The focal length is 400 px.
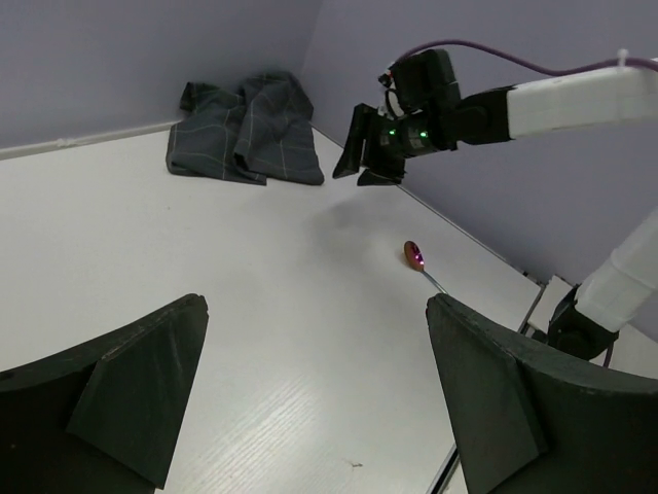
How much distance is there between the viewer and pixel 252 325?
0.493 meters

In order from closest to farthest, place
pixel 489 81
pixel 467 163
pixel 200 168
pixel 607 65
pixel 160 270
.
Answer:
pixel 607 65 → pixel 160 270 → pixel 200 168 → pixel 489 81 → pixel 467 163

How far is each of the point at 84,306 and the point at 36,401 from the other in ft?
1.430

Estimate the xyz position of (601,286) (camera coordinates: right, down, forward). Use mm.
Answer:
(311, 39, 459)

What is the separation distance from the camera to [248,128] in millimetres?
737

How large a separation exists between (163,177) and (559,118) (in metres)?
0.556

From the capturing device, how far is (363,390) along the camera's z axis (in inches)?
18.89

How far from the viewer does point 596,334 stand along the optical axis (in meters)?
0.474

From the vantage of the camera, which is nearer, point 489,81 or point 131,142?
point 131,142

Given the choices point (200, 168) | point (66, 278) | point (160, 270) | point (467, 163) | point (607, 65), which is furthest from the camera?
point (467, 163)

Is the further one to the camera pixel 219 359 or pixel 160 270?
pixel 160 270

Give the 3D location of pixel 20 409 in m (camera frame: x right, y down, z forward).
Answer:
(-0.048, 0.024, 0.061)

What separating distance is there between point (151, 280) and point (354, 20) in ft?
2.280

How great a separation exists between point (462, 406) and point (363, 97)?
0.889m

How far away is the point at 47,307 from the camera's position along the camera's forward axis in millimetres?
421

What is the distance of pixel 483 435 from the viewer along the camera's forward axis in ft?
0.311

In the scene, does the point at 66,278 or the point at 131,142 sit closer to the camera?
the point at 66,278

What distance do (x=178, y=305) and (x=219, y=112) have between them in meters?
0.726

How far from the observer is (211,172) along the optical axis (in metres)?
0.680

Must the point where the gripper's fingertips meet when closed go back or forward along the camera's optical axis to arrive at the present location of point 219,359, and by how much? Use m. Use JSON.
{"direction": "forward", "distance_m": 0.297}

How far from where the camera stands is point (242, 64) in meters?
0.829

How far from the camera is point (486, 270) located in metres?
0.747

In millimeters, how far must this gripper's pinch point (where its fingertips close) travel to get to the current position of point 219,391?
321

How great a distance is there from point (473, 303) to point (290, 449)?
39.7 cm

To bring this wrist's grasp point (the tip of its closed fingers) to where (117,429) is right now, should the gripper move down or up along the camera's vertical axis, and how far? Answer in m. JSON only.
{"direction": "down", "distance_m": 0.023}

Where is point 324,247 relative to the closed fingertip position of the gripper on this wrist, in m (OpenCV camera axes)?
(-0.006, -0.025, 0.494)

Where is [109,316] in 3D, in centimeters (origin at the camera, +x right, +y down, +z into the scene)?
(-24.4, 7.0, 43.8)
